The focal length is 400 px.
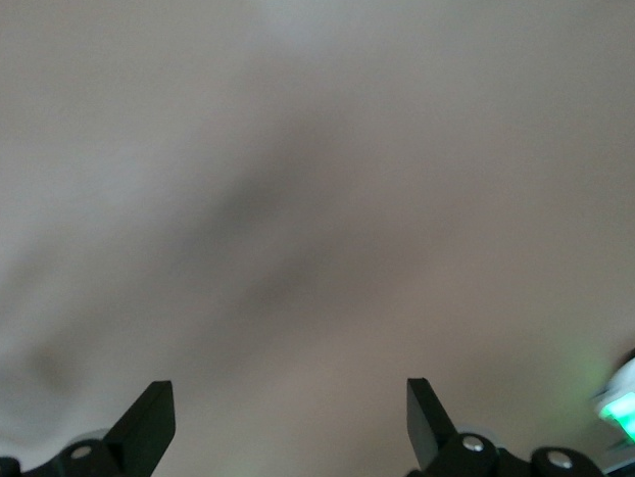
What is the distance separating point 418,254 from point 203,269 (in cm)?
25.4

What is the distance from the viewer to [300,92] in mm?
376

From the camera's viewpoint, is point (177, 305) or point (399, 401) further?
point (399, 401)

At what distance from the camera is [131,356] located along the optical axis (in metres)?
0.529

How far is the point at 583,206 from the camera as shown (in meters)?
0.436

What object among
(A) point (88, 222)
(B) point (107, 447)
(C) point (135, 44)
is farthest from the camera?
(A) point (88, 222)

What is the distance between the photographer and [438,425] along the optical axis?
11.5 centimetres

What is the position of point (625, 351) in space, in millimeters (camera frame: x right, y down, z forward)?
(418, 154, 531)

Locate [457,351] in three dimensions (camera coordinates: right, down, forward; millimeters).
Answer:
(189, 153, 530)

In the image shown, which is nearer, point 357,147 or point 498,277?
point 357,147

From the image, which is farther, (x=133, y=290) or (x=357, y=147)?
(x=133, y=290)

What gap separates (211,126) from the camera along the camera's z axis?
0.391m

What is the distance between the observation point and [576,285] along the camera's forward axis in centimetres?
48.3

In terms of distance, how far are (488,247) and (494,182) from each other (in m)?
0.081

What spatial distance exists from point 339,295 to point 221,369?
7.83 inches

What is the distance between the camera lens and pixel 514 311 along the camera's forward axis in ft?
1.637

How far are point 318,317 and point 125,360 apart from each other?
271mm

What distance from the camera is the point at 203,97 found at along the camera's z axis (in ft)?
1.240

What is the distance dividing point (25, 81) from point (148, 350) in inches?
13.38

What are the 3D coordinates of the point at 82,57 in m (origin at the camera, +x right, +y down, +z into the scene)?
(-0.218, -0.168, 0.363)

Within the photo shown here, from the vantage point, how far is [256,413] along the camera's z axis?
57.6cm

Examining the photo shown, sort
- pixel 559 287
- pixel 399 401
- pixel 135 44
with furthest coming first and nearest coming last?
pixel 399 401 → pixel 559 287 → pixel 135 44

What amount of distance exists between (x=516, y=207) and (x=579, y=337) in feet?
0.738
